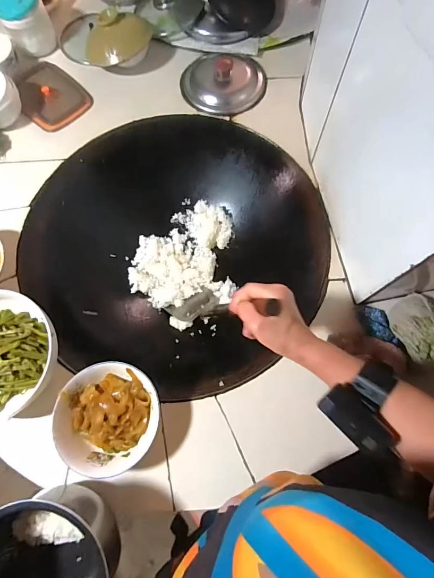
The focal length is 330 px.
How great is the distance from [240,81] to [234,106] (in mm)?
57

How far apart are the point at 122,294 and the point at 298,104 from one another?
1.863 feet

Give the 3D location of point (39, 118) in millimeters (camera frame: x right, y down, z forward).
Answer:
(-391, -376, 728)

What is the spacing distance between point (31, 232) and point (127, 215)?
0.674ft

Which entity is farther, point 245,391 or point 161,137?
point 161,137

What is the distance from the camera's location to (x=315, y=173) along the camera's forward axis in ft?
2.16

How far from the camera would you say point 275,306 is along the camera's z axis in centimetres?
39.1

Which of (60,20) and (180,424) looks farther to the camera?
(60,20)

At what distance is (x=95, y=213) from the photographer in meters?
0.74

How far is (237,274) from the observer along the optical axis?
769 millimetres

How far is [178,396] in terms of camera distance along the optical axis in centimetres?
54.4

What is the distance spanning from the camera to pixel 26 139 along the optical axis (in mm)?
713

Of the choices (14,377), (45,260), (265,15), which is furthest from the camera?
(265,15)

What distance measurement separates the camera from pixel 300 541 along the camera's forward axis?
0.19 meters

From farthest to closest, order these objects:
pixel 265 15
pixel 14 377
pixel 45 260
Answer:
pixel 265 15 → pixel 45 260 → pixel 14 377

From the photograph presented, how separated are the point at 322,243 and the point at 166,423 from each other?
0.42m

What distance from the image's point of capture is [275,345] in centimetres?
39.2

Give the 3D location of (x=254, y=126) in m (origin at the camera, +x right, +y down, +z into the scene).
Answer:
(0.082, -0.354, 0.718)

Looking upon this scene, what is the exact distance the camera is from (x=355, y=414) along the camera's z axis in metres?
0.33

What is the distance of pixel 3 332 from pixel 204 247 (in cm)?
43.9

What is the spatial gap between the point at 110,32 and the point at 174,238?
451 millimetres

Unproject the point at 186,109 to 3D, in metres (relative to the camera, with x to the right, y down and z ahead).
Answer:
(-0.067, -0.393, 0.723)

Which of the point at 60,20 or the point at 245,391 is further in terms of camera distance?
the point at 60,20
